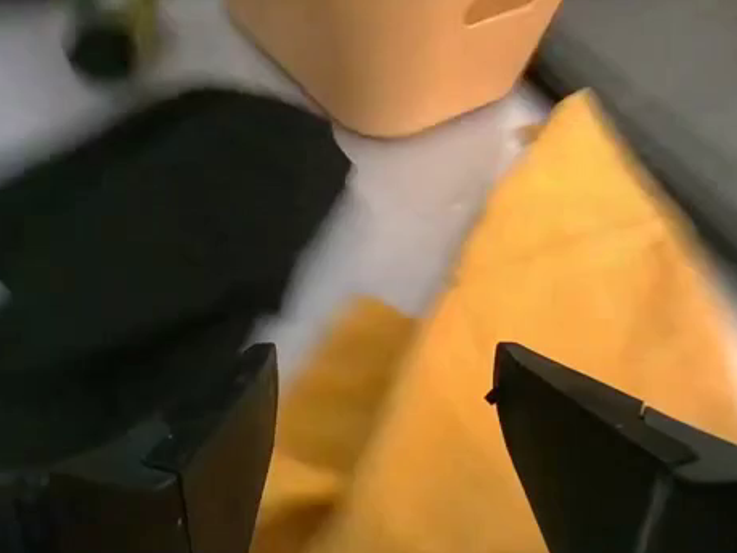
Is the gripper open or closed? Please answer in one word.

Open

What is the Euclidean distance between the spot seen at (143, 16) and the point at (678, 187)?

38.4 cm

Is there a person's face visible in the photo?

No, there is not.

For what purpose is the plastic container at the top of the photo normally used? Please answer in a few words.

Holding or storing items

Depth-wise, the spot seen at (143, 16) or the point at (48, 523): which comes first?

the point at (48, 523)

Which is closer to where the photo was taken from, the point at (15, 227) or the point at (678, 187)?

the point at (15, 227)

